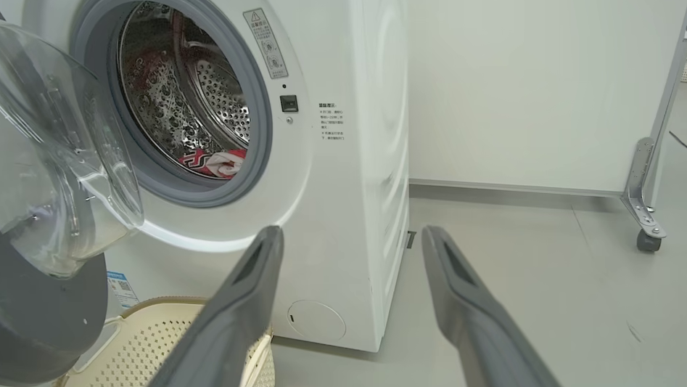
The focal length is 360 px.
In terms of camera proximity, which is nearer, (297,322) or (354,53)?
(354,53)

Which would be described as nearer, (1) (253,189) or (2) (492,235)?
(1) (253,189)

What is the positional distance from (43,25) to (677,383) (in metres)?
1.096

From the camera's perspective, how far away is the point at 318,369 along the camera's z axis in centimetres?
60.6

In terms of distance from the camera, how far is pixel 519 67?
34.01 inches

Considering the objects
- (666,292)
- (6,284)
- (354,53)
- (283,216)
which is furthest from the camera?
(666,292)

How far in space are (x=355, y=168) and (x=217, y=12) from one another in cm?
23.9

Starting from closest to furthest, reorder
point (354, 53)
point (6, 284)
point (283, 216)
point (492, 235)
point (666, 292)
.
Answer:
1. point (6, 284)
2. point (354, 53)
3. point (283, 216)
4. point (666, 292)
5. point (492, 235)

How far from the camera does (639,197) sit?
91.4 centimetres

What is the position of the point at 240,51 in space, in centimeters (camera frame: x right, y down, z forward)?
(-12.3, -16.8, 43.9)

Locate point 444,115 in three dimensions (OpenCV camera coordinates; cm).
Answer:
(26.3, -20.5, 96.3)

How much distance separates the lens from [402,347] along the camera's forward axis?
637mm

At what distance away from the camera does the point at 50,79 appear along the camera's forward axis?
0.355 meters

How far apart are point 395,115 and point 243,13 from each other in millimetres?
318

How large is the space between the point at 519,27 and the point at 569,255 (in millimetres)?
536

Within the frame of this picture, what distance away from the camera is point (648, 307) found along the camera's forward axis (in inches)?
26.35

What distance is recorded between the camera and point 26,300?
26.8 centimetres

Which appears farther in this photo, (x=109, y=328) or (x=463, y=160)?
(x=463, y=160)

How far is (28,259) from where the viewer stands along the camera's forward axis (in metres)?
0.301

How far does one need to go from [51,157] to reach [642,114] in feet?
3.618

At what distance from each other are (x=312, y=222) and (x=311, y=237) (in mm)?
25

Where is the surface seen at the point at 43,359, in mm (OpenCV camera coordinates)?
(-251, 137, 272)

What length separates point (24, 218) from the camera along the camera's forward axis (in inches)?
11.73
